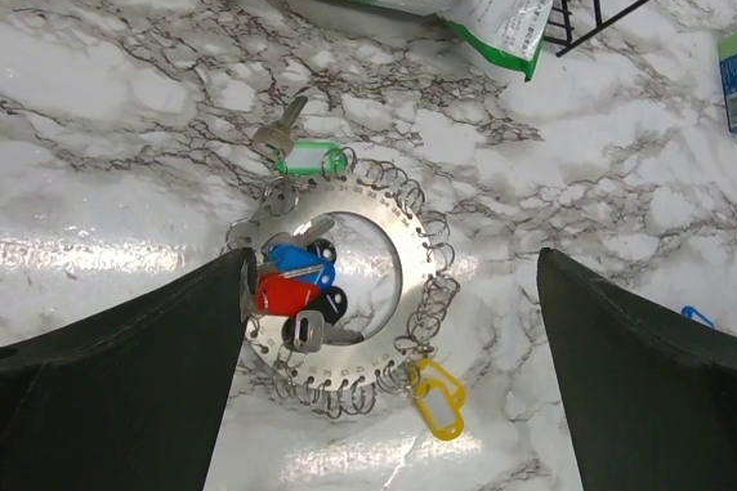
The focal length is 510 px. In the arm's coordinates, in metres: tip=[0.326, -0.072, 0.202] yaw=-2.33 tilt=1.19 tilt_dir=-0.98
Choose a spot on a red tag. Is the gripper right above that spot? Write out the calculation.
Red tag: at (281, 297)
Where the gripper would land: (270, 294)
Gap right in the picture: about 0.007 m
Gap up in the picture: about -0.002 m
Picture right, in the arm's axes = (cos(yaw), sin(yaw)) = (cos(-2.33), sin(-2.33)) = (-0.688, -0.725)
Picture up, in the arm's axes = (-sin(yaw), cos(yaw)) = (0.725, -0.688)
Move = gap right * picture right + gap up * picture up = 0.007 * (-0.688, -0.725) + (-0.002) * (0.725, -0.688) = (-0.006, -0.004) m
New position = tip + move = (0.326, -0.072) + (-0.006, -0.004) = (0.320, -0.076) m
Length of the move = sqrt((-0.006)^2 + (-0.004)^2) = 0.007 m
Lined up (within 0.02 m)? 0.007 < 0.02, so yes
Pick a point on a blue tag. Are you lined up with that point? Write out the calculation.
Blue tag: at (287, 258)
Where the gripper would land: (270, 294)
Gap right in the picture: about 0.010 m
Gap up in the picture: about 0.022 m
Picture right, in the arm's axes = (cos(yaw), sin(yaw)) = (cos(-2.33), sin(-2.33)) = (-0.688, -0.725)
Picture up, in the arm's axes = (-sin(yaw), cos(yaw)) = (0.725, -0.688)
Move = gap right * picture right + gap up * picture up = 0.010 * (-0.688, -0.725) + 0.022 * (0.725, -0.688) = (0.009, -0.022) m
New position = tip + move = (0.326, -0.072) + (0.009, -0.022) = (0.335, -0.094) m
Length of the move = sqrt(0.009^2 + (-0.022)^2) = 0.024 m
Lined up (within 0.02 m)? 0.024 >= 0.02, so no
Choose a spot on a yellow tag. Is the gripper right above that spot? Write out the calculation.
Yellow tag: at (445, 422)
Where the gripper would land: (270, 294)
Gap right in the picture: about 0.129 m
Gap up in the picture: about -0.082 m
Picture right, in the arm's axes = (cos(yaw), sin(yaw)) = (cos(-2.33), sin(-2.33)) = (-0.688, -0.725)
Picture up, in the arm's axes = (-sin(yaw), cos(yaw)) = (0.725, -0.688)
Move = gap right * picture right + gap up * picture up = 0.129 * (-0.688, -0.725) + (-0.082) * (0.725, -0.688) = (-0.148, -0.037) m
New position = tip + move = (0.326, -0.072) + (-0.148, -0.037) = (0.178, -0.109) m
Length of the move = sqrt((-0.148)^2 + (-0.037)^2) = 0.153 m
Lined up (within 0.02 m)? 0.153 >= 0.02, so no
